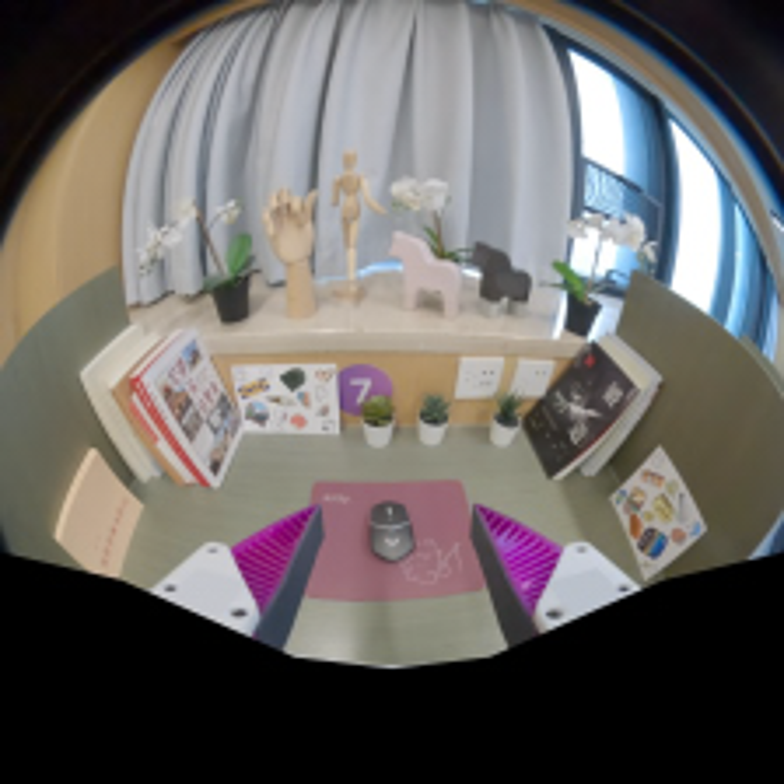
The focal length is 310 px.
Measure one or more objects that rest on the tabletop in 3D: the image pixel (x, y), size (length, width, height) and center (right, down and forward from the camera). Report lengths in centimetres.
small potted succulent: [376, 411]; [5.7, 3.5, 9.7]; [-2.6, 6.1, 57.2] cm
small potted succulent: [432, 421]; [5.4, 3.6, 9.5]; [7.6, 5.9, 58.1] cm

